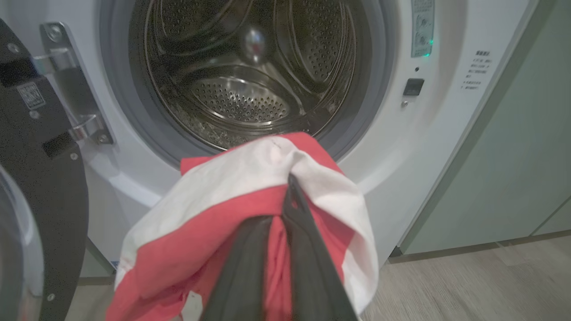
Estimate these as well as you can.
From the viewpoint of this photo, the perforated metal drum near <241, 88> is 644 millimeters away.
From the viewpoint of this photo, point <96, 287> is 529 millimeters away.
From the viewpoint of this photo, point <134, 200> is 332 millimeters away.
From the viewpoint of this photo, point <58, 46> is 213 millimeters away.
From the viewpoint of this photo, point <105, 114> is 266 millimeters away.
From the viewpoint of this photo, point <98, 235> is 379 millimeters away.
